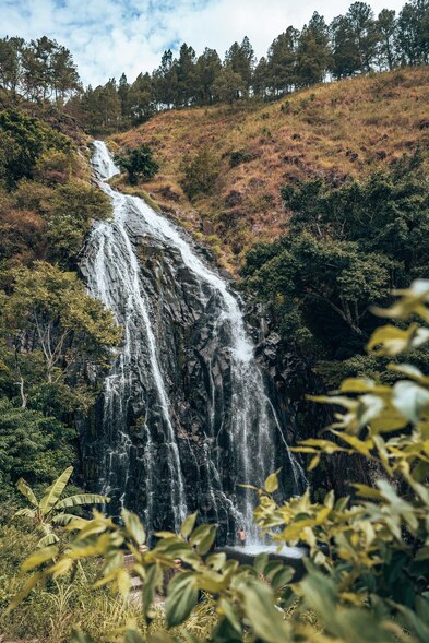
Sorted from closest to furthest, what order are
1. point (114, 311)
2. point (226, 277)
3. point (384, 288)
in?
point (384, 288)
point (114, 311)
point (226, 277)

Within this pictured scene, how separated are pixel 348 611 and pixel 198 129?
49168 mm

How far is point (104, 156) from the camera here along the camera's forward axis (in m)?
37.0

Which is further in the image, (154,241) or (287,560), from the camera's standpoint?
(154,241)

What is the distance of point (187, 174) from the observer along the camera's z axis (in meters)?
33.1

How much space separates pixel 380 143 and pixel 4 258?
29150mm

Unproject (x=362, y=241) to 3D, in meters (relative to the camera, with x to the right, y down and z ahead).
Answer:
(5.37, -2.88, 13.89)

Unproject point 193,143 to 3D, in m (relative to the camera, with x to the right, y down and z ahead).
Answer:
(-2.26, -19.31, 41.69)

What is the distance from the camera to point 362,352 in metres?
12.7

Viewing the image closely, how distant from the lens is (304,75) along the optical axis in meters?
46.7

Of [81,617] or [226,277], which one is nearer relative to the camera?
[81,617]

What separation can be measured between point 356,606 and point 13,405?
12.3m

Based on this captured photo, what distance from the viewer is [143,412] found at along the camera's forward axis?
1447 cm

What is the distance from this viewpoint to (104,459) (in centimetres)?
1339

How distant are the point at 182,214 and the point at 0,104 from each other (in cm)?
1983

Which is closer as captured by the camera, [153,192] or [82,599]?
[82,599]

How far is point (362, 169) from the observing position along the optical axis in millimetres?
28852

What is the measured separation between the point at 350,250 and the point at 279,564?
13225 millimetres

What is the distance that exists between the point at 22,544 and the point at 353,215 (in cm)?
1458

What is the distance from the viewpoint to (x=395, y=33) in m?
47.5

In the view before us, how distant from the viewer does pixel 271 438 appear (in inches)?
572

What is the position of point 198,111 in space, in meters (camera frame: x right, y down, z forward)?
(-2.10, -26.78, 49.15)

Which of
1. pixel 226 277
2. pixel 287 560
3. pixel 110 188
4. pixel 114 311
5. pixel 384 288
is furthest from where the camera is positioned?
pixel 110 188
